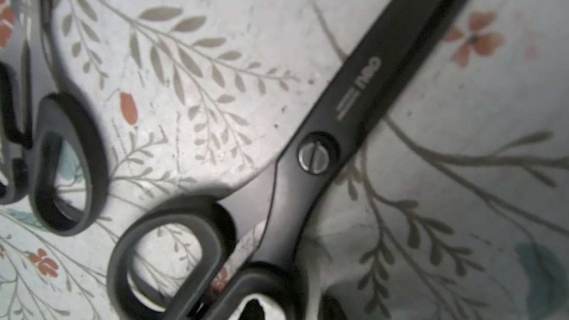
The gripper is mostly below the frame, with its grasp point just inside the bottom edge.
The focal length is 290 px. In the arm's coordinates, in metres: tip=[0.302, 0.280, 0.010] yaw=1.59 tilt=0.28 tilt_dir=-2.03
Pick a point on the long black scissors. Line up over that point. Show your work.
Long black scissors: at (25, 91)
Spot straight below the gripper: (312, 311)
Offset right in the picture: about -0.096 m
Offset up in the picture: about 0.064 m
Picture right, in the arm's axes = (cos(yaw), sin(yaw)) = (cos(1.59), sin(1.59)) = (-0.019, 1.000)
Picture up, in the arm's axes = (-sin(yaw), cos(yaw)) = (-1.000, -0.019)
Move = offset right * picture right + offset up * picture up = -0.096 * (-0.019, 1.000) + 0.064 * (-1.000, -0.019) = (-0.062, -0.097) m
Target = tip + move = (0.302, 0.280) + (-0.062, -0.097) = (0.240, 0.183) m
Length of the move = sqrt((-0.062)^2 + (-0.097)^2) = 0.115 m
Already lined up (within 0.02 m)? 0.115 >= 0.02, so no
